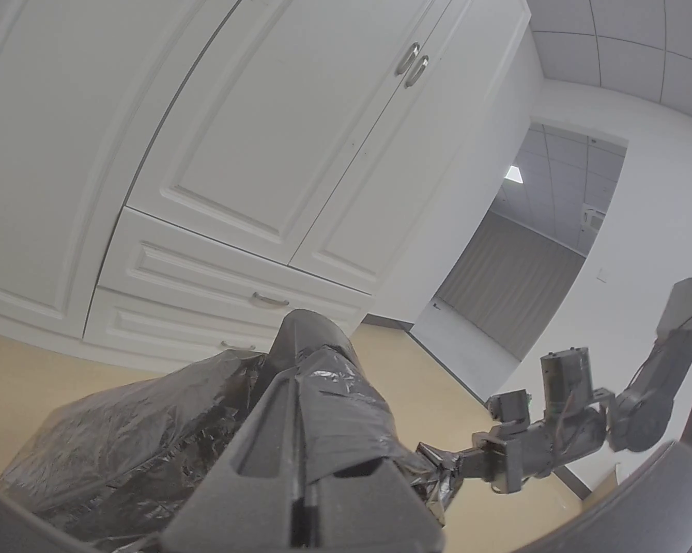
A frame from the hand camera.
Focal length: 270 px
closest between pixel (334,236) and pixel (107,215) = pixel (107,215)
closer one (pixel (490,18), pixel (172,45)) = pixel (172,45)
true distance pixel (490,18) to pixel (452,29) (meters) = 0.232
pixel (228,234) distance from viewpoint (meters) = 0.520
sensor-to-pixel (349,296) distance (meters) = 0.852
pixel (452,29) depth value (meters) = 0.540
